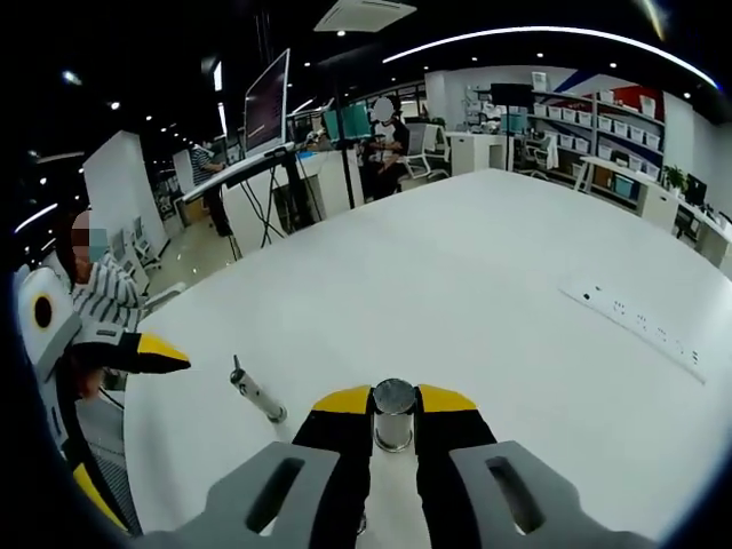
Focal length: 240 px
Seen from the camera, point [562, 320] lies at a depth of 20.5 cm.
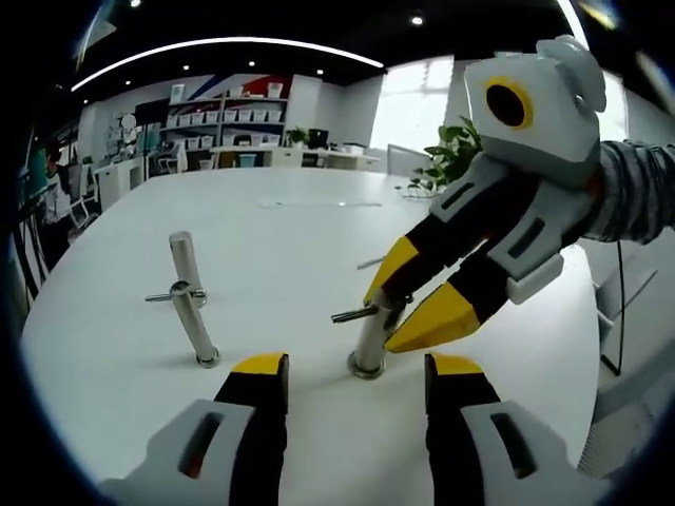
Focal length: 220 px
Seen from the camera, the metal pin @ [370, 338] lies at a depth of 12.4 cm.
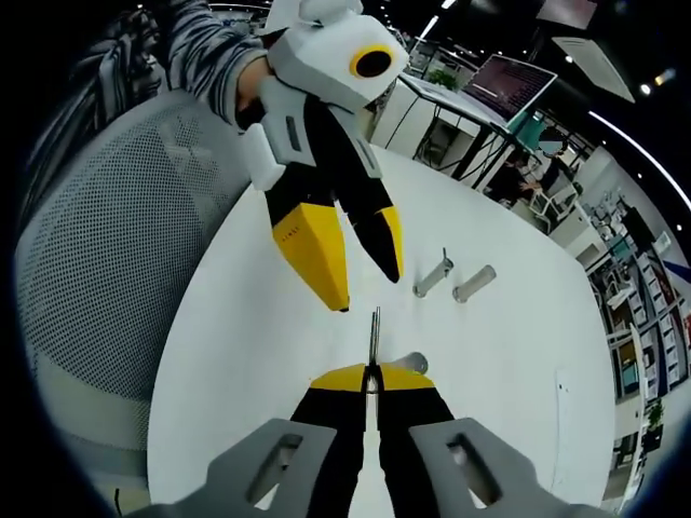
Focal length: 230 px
Seen from the camera, point [322, 229] lies at a depth of 9.6 cm.
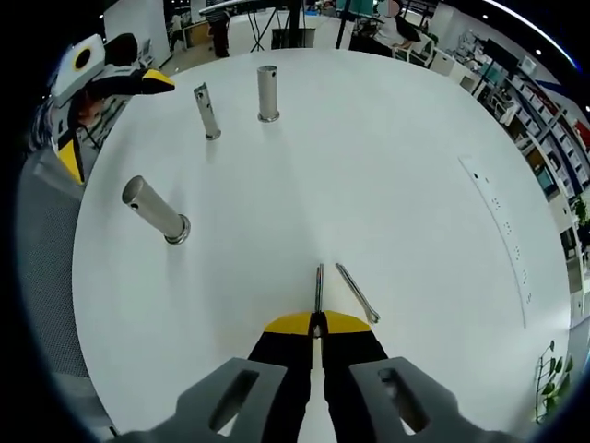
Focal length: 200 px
Seen from the camera, point [191, 246] lies at a depth of 13.3 cm.
